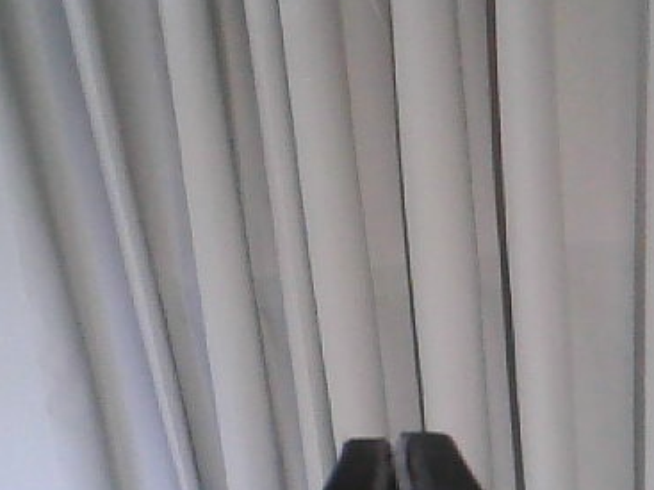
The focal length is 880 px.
<question>Distance of the spot at pixel 344,232 from the lens? Measure in cm. Digits only.</question>
<answer>94.1</answer>
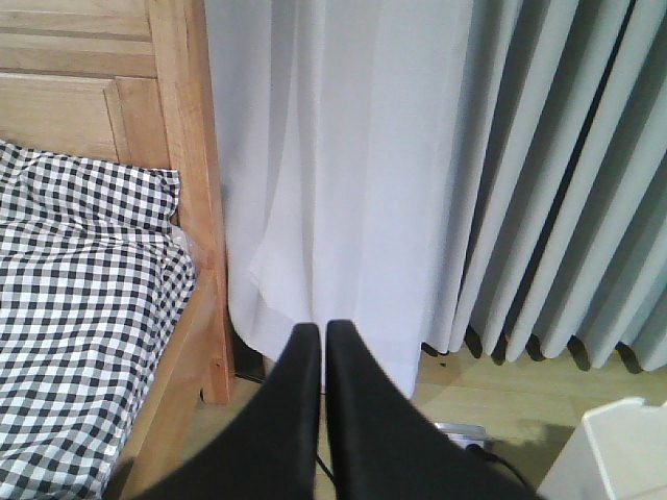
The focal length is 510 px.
<question>Distance of the spot at pixel 490,101 from the lens? Measure in cm. Digits only.</question>
<answer>92.4</answer>
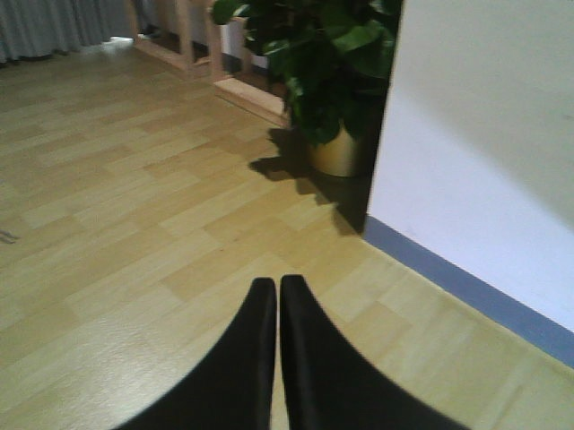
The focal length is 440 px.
<question>Distance of the spot at pixel 95,365 from the lens? Measure in cm. Digits only.</question>
<answer>111.7</answer>
